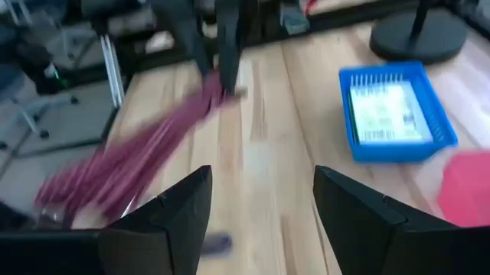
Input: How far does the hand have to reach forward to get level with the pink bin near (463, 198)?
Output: The approach depth from the fingertips to the pink bin near (463, 198) is about 10.5 centimeters.
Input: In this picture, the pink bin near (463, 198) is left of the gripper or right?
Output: To reach the pink bin near (463, 198), the hand has to go right.
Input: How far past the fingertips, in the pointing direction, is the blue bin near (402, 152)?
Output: Projected onto the approach axis, the distance from the fingertips to the blue bin near (402, 152) comes to 18.4 centimeters.
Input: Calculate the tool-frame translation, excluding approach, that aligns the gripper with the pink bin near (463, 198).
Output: In the gripper frame, pointing the fingers straight at the pink bin near (463, 198) calls for a shift of 20.0 centimeters right and 8.4 centimeters down.
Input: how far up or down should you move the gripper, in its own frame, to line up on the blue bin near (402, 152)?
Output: The gripper's vertical error to the blue bin near (402, 152), expressed in its own frame, is 7.0 centimeters down.
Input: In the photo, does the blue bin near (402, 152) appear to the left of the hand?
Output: nope
